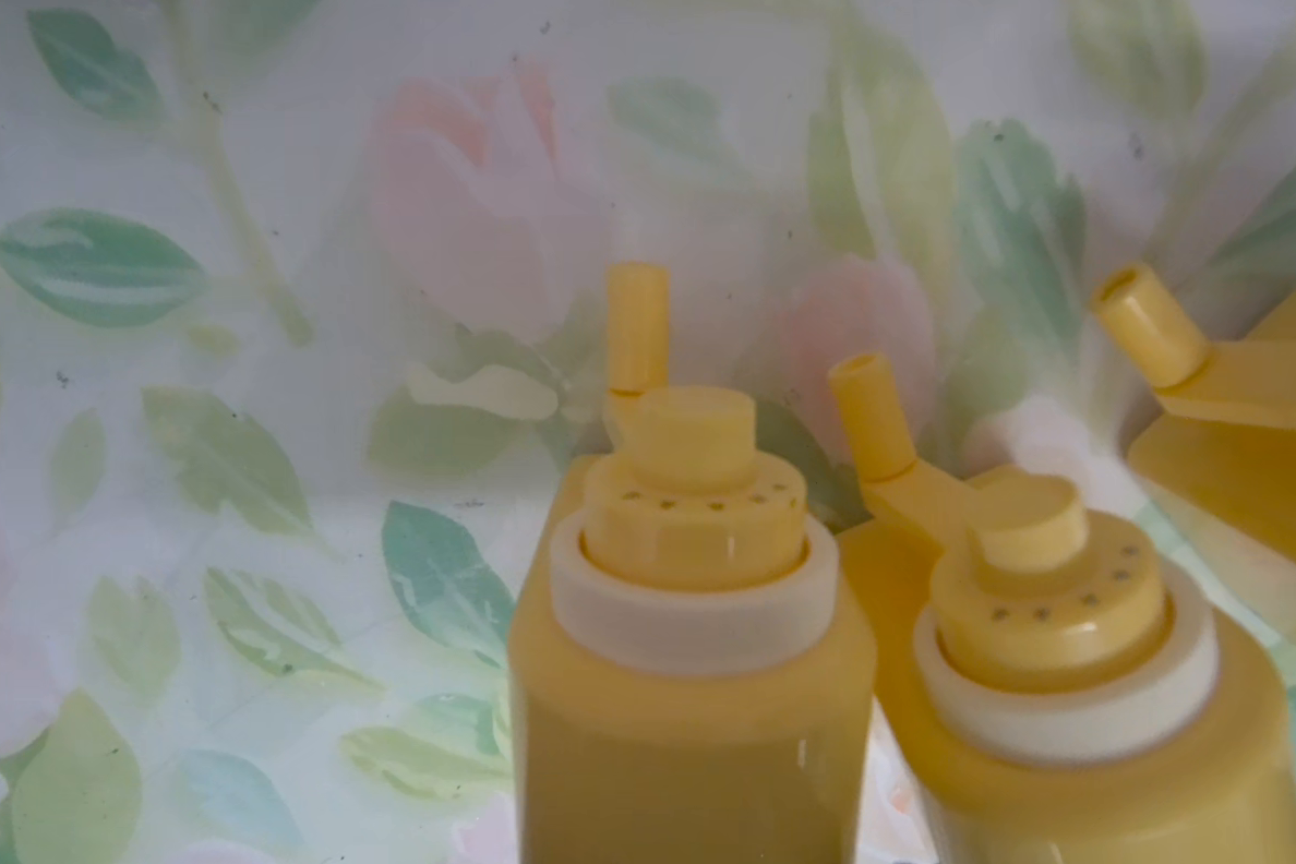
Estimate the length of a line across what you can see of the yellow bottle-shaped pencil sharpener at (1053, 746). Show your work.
Real size ≈ 4.3 cm
Edges: (923, 794), (1272, 666)
Size in pixels = √((1272 − 923)² + (794 − 666)²) = 372 px
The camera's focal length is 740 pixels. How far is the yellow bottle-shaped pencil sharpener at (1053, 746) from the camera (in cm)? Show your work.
Distance = focal length × real size / size in pixels = 740 × 4.3 / 372 = 8.6 cm
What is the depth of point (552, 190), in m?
0.137
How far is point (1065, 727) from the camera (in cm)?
8.4
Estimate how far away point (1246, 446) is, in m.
0.125
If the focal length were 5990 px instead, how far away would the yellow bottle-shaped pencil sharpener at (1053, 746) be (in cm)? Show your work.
Distance = focal length × real size / size in pixels = 5990 × 4.3 / 372 = 69.2 cm
